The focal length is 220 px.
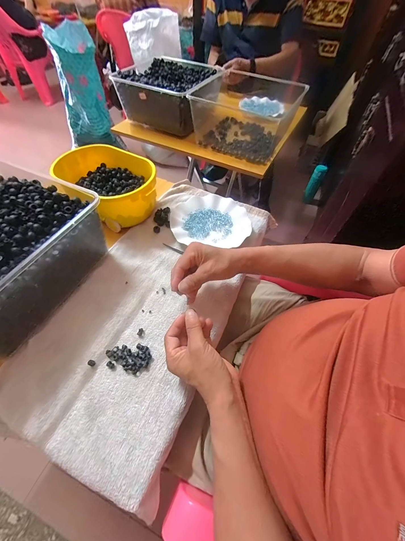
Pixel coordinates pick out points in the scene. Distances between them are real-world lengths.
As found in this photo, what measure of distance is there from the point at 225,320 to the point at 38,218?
0.367 m

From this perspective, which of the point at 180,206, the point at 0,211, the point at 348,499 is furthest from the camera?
the point at 180,206

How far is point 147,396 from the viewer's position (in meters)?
0.340

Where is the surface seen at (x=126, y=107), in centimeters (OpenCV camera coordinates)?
(-27.7, -59.6, 81.8)

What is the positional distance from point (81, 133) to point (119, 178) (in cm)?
118.8

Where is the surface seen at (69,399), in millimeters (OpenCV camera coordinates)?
(-200, 194, 336)

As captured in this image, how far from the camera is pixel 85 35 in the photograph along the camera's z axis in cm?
119.7

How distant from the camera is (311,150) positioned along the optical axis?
1506 mm

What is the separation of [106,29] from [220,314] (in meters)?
2.071

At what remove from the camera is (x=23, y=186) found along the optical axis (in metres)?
0.415

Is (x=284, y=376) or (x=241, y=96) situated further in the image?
(x=241, y=96)

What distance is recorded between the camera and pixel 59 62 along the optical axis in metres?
1.115

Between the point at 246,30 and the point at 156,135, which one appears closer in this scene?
the point at 156,135

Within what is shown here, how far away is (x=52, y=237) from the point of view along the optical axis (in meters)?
0.332

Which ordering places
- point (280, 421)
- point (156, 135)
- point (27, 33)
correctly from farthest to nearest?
point (27, 33) > point (156, 135) > point (280, 421)

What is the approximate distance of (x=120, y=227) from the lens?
51.3cm

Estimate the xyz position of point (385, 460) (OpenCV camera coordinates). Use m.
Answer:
(0.146, 0.151, 0.179)

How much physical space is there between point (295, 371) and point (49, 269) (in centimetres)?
38.8

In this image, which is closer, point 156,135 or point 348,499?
point 348,499

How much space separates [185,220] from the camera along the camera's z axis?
0.540m

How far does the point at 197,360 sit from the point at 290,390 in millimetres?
117

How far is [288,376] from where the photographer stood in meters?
0.279

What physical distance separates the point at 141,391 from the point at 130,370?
0.037 m
